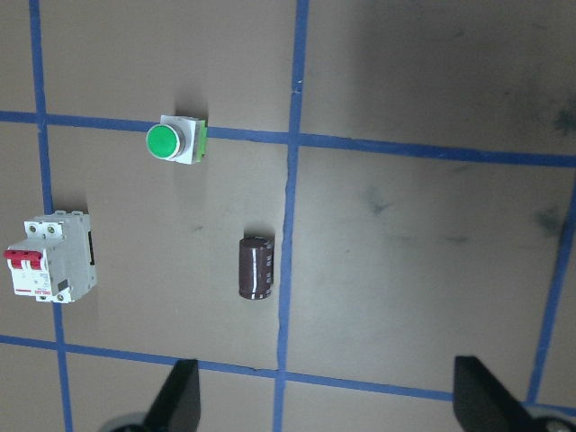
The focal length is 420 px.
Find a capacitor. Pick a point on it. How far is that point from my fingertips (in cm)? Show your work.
Where the fingertips would meet: at (322, 367), depth ~ 16.0 cm
Capacitor: at (256, 249), depth ~ 36.6 cm
Forward = object depth - fingertip depth = 36.6 - 16.0 = 20.6 cm
Right of the fingertips ~ -4.3 cm
Down from the fingertips ~ -2.8 cm
Straight-line distance = sqrt(forward**2 + right**2 + down**2) = sqrt(20.6**2 + (-4.3)**2 + (-2.8)**2) = 21.2 cm
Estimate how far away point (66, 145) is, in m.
0.39
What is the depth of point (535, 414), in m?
0.40
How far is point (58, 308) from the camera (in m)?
0.44
